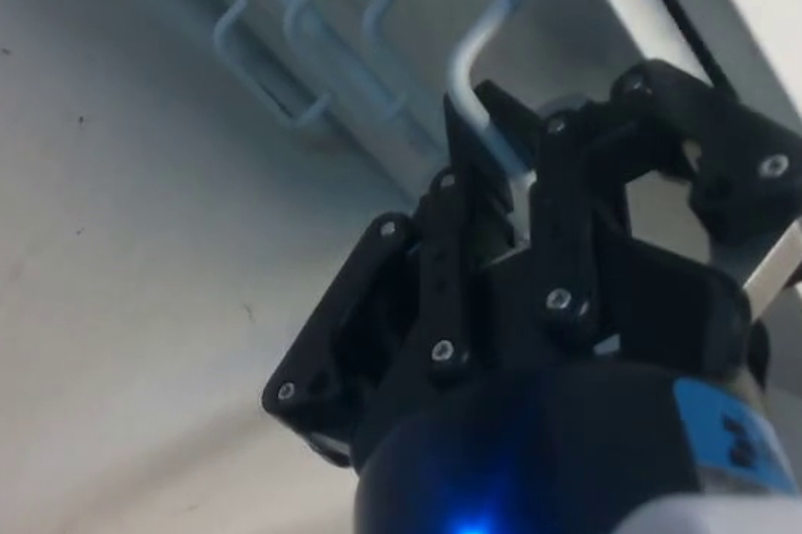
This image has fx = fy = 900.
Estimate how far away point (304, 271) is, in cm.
53.9
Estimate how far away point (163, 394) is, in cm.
51.7
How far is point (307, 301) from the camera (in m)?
0.54
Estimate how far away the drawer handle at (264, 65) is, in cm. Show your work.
True size ≈ 7.4 cm
Endpoints: (222, 16), (314, 122)
Apparent size = √((314 - 222)² + (122 - 16)²) = 140 px
Distance = focal length × true size / apparent size = 900 × 7.4 / 140 = 47.6 cm
